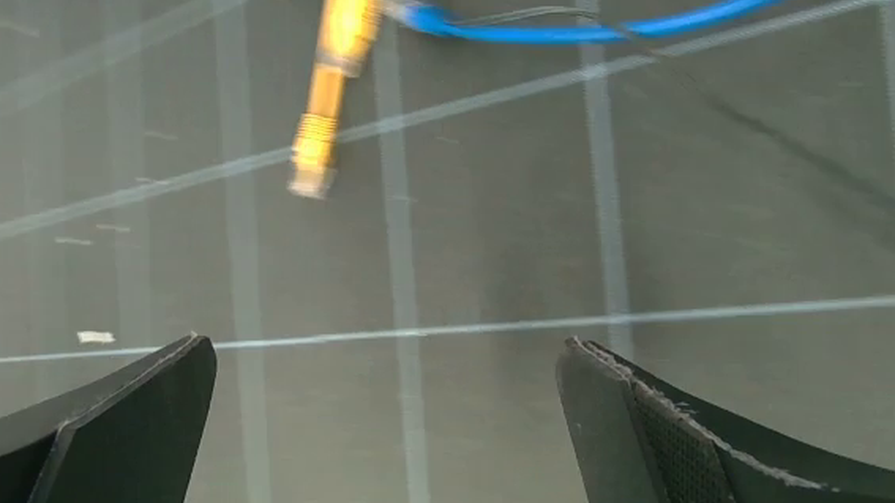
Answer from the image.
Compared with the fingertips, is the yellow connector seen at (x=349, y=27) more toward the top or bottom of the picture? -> Top.
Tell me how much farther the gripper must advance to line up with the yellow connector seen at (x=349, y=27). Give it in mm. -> 227mm.
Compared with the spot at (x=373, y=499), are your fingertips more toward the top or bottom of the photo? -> Top.
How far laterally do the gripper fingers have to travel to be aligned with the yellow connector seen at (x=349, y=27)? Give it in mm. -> Left 22mm.
